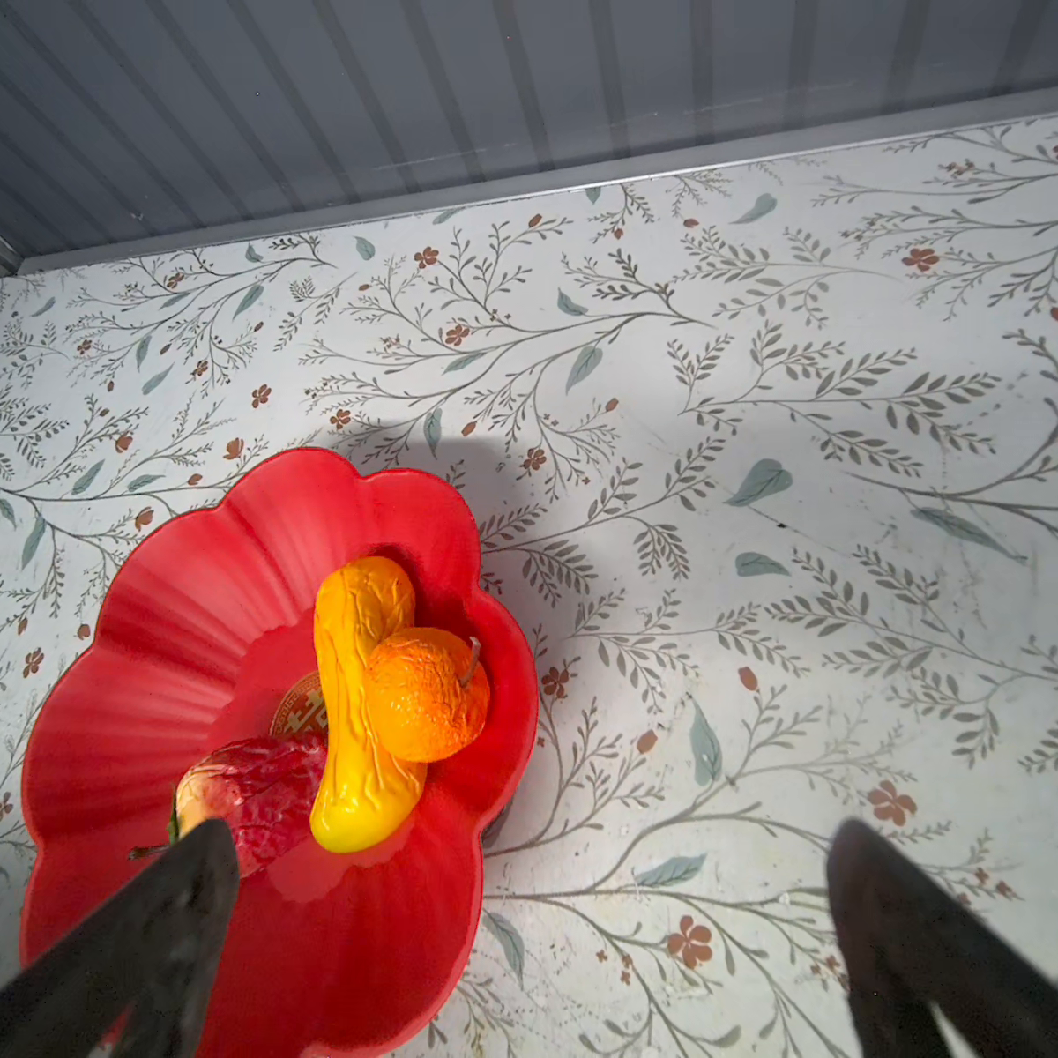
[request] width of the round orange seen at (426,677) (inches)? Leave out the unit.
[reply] 1.9
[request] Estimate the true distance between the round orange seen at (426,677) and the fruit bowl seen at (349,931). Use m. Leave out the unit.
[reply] 0.110
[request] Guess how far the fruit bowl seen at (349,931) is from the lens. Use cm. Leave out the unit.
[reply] 24.7
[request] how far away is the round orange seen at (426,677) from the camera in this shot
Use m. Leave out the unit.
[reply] 0.230
